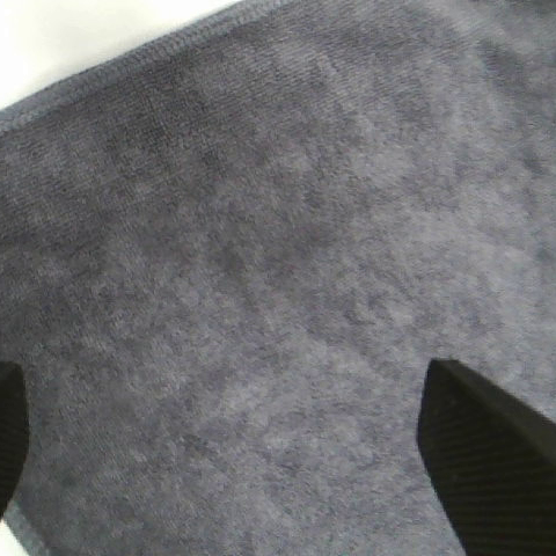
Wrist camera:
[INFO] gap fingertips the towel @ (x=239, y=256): 3 in
